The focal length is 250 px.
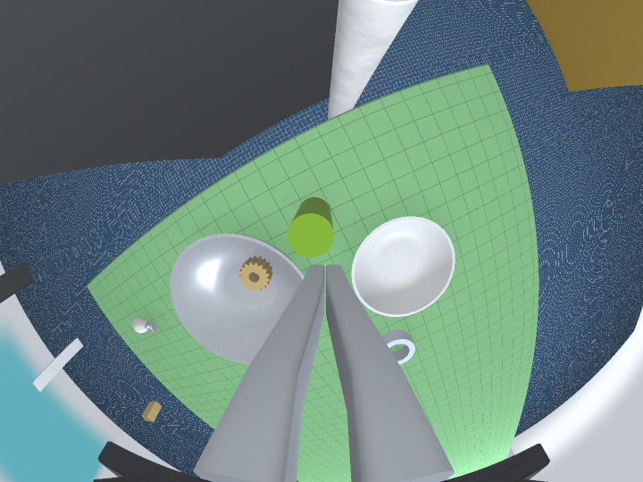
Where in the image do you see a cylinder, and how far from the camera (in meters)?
(312, 228), 0.175 meters

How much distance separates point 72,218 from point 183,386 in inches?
74.22

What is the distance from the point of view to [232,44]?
316 millimetres

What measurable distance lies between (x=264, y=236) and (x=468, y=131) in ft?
0.82

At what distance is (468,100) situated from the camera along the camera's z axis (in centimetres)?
20.9

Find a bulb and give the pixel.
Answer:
(144, 325)

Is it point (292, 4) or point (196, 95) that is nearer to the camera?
point (292, 4)

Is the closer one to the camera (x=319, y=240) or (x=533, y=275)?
(x=319, y=240)

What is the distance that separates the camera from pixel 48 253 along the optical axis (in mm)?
1309

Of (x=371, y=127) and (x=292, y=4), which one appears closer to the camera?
(x=371, y=127)

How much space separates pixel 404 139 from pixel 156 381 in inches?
100.90

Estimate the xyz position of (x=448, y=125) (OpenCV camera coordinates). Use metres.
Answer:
(0.133, -0.121, 0.220)

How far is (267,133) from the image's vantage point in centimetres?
108.9

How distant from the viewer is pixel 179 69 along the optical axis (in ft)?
0.99

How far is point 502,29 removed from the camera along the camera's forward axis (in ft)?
2.72

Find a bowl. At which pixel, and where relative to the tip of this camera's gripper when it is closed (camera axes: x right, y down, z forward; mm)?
[403, 266], offset (88, 10, 151)

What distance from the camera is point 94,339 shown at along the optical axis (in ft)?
5.20

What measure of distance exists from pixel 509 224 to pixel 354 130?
22.2 cm

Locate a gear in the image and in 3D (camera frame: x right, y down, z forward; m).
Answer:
(253,278), at (-0.072, 0.039, 0.256)

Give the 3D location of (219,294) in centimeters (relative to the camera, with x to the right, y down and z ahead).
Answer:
(-12.2, 6.3, 27.6)

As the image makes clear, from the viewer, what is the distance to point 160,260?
0.27 m
